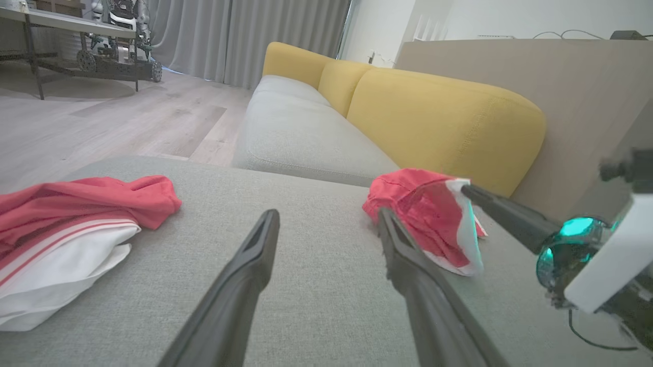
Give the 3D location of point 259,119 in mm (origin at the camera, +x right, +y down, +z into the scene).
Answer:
(-238, -209, 922)

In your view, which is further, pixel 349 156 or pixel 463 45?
pixel 463 45

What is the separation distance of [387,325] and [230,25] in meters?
3.671

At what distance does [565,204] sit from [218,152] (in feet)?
4.779

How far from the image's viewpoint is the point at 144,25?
2.207 metres

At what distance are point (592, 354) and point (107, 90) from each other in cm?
261.7

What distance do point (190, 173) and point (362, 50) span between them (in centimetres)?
246.5

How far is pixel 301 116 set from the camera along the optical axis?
3.388 ft

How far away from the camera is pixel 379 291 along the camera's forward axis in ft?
0.937

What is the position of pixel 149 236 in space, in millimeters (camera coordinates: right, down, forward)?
(-194, 67, 273)

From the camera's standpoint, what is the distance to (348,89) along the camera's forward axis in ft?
5.673

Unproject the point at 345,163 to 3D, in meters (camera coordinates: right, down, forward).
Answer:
(0.061, -0.037, 0.742)

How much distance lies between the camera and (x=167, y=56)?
3.056 metres

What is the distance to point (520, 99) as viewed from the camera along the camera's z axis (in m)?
0.692

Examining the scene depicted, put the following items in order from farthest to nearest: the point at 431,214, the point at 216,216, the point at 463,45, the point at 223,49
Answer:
the point at 223,49 > the point at 463,45 > the point at 431,214 > the point at 216,216

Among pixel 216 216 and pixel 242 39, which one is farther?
pixel 242 39

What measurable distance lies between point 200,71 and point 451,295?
3.796m

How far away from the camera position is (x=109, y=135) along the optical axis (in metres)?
1.217

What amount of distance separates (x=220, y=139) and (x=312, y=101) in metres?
0.616

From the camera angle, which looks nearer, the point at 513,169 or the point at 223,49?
the point at 513,169

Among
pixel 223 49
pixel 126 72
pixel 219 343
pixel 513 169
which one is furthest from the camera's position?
pixel 223 49

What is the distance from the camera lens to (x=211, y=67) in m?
3.202

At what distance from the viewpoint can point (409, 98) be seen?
1001mm
